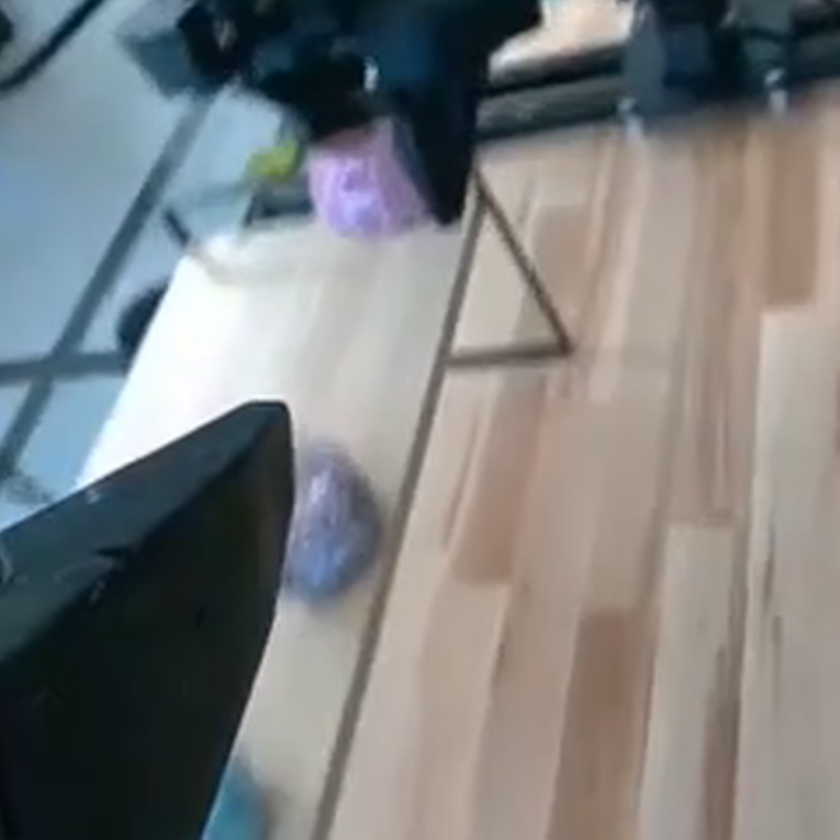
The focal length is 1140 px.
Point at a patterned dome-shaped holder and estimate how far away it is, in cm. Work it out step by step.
Position in the image: (334, 512)
Opposite edges: (326, 595), (344, 452)
Apparent size = √((344 − 326)² + (595 − 452)²) = 144 px
True size ≈ 6.1 cm
Distance from the camera = focal length × true size / apparent size = 1140 × 6.1 / 144 = 48.3 cm
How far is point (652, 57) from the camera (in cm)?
86.9
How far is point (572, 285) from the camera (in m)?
0.775
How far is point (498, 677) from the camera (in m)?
0.597
